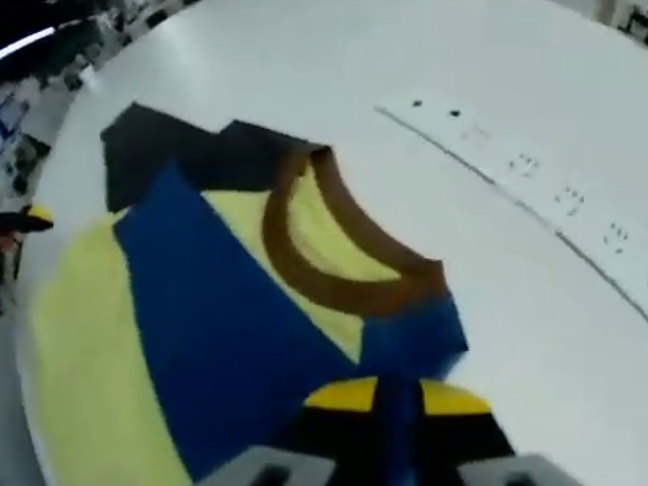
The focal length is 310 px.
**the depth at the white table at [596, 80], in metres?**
0.218 m.

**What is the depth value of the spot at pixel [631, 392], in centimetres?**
Around 8.9 cm.

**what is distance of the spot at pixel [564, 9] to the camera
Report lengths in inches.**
Roughly 14.2 in from the viewpoint.

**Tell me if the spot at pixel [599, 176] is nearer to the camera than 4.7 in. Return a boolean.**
false

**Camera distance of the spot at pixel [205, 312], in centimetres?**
That's 18.1 cm.

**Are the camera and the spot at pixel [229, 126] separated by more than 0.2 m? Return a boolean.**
true

